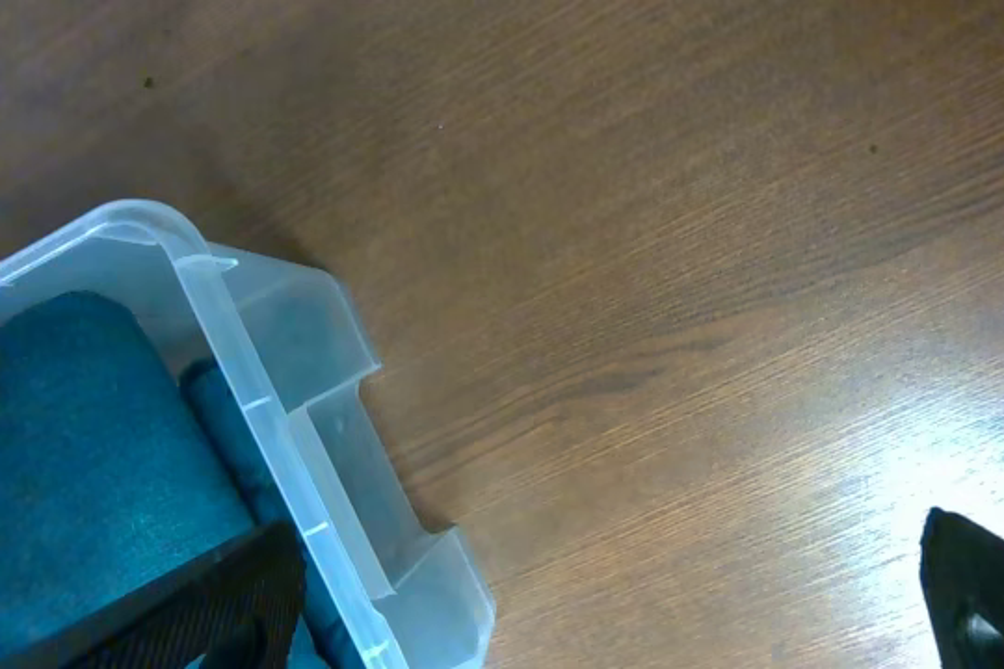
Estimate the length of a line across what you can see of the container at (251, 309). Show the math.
Physical size: about 27.8 cm
Edge pixels: (79, 219), (494, 605)
Apparent size = sqrt((494 - 79)^2 + (605 - 219)^2) = 567 px
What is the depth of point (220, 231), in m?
0.356
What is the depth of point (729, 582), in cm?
34.3
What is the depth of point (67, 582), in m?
0.232
